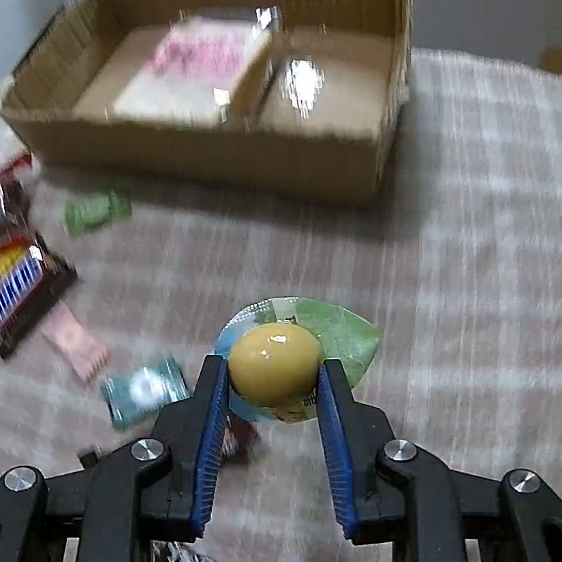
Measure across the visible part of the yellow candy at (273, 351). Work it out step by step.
Actual span: about 2.4 cm
Endpoints: (266, 324), (286, 403)
Span in pixels = sqrt((286 - 266)^2 + (403 - 324)^2) = 81 px
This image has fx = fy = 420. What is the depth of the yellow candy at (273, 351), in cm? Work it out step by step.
Depth = focal length * actual span / span in pixels = 420 * 2.4 / 81 = 12.4 cm
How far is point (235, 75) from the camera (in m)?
0.240
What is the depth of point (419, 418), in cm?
18.1
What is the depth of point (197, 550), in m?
0.168
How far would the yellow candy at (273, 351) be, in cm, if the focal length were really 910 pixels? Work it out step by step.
Depth = focal length * actual span / span in pixels = 910 * 2.4 / 81 = 27.0 cm
